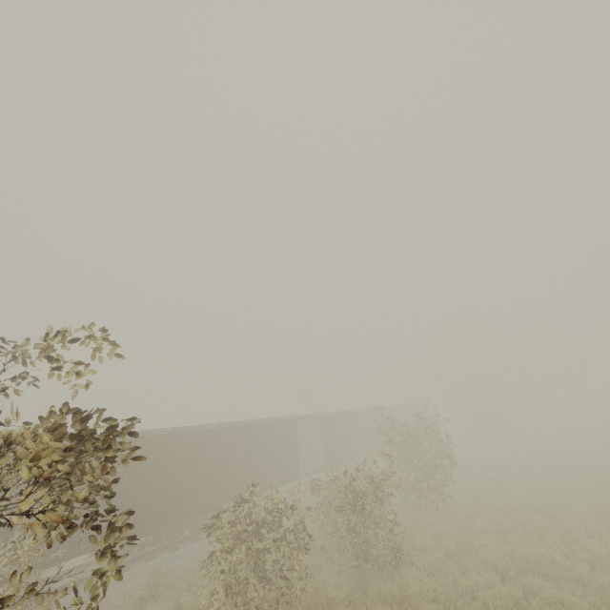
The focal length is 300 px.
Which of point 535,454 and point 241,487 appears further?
point 535,454

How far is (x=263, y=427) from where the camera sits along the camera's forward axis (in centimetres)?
1861

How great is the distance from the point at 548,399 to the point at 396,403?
2656cm

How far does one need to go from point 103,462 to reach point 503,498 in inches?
798

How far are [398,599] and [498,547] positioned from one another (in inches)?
184

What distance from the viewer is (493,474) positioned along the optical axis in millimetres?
21438

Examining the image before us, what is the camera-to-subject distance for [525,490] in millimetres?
16562

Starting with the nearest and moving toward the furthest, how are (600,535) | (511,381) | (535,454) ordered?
(600,535)
(535,454)
(511,381)

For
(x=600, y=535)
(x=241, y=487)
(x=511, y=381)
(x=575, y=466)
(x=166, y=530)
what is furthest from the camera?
(x=511, y=381)

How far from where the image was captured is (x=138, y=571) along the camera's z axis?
11766 mm

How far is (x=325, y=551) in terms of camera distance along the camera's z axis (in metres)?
12.3

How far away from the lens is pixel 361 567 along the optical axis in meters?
10.2

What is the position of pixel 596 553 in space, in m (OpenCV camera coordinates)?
(9.46, 8.07, 9.91)

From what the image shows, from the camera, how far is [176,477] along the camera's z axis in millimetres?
13844

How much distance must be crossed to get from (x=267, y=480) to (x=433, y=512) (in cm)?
896

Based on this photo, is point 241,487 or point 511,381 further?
point 511,381

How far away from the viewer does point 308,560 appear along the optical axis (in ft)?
37.2

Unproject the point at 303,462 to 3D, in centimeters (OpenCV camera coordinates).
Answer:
(-12, 1298, 2509)

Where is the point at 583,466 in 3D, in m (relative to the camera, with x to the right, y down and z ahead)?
(19.28, 11.17, 21.09)

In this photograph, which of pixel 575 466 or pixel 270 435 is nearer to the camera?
pixel 270 435

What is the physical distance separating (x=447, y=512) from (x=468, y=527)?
2.38 meters
